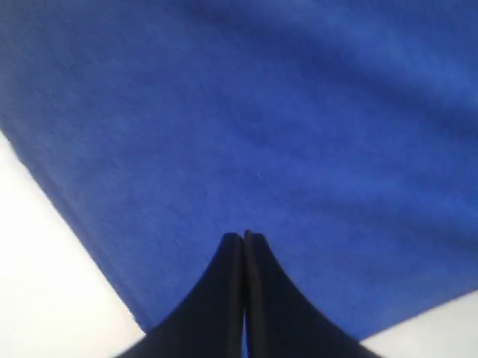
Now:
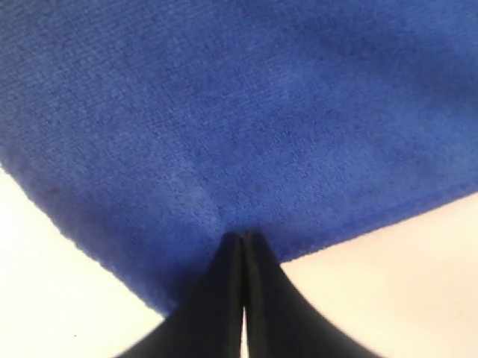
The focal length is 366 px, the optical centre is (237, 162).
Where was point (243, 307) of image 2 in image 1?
on the gripper
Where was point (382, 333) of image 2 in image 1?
out of view
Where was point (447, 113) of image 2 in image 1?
[376, 285]
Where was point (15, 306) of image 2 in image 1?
out of view
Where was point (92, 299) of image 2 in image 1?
out of view
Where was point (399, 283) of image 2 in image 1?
out of view
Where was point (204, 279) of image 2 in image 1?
on the gripper
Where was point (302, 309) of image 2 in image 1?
on the gripper
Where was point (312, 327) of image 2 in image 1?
on the gripper
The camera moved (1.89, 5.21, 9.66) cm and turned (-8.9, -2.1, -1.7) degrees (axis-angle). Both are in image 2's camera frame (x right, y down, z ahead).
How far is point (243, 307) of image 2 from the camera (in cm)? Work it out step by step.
In image 1: it moves with the camera, so can't triangulate
Depth ≈ 9.3 cm
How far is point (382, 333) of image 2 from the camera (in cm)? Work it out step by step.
In image 1: out of view, so can't triangulate
Depth ≈ 16.6 cm
